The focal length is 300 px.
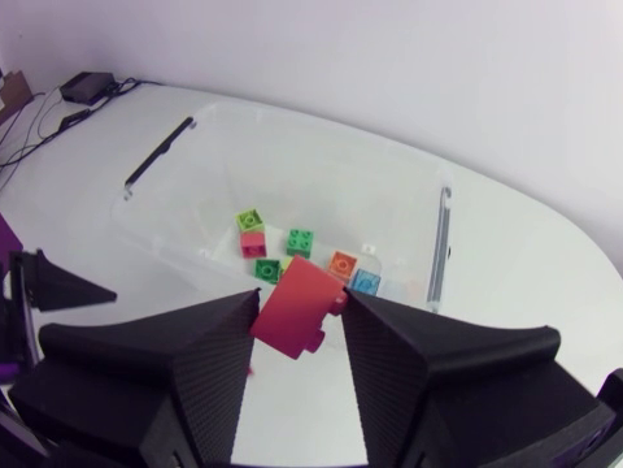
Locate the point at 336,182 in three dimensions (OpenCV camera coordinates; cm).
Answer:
(2.9, -5.8, 32.8)

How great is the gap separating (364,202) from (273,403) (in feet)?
0.835

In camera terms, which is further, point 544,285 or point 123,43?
point 123,43

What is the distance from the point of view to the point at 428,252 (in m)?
0.248

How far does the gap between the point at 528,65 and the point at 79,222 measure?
2.695 ft

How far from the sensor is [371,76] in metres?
0.478

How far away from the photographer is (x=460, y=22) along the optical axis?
32.8 cm

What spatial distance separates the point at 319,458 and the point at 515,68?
24.17 inches

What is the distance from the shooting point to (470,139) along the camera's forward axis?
0.488m

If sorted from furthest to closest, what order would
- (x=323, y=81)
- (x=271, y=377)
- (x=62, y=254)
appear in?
(x=323, y=81) > (x=62, y=254) > (x=271, y=377)

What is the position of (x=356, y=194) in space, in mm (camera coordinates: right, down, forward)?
(51, -45, 331)

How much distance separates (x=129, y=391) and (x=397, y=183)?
301 mm

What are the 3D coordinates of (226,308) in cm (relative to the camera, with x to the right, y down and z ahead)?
(-2.3, 2.0, 7.5)

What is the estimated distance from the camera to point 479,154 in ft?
1.647

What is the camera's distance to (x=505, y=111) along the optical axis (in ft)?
1.341

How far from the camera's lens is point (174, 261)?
206 millimetres

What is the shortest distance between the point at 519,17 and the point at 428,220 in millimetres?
367

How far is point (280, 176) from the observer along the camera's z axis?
35.0cm

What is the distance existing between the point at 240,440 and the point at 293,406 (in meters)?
0.075

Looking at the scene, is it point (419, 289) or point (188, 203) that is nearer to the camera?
point (419, 289)

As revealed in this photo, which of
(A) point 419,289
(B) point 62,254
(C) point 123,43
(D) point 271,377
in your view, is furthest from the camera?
(C) point 123,43

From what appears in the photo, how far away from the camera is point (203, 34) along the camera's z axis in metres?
0.518
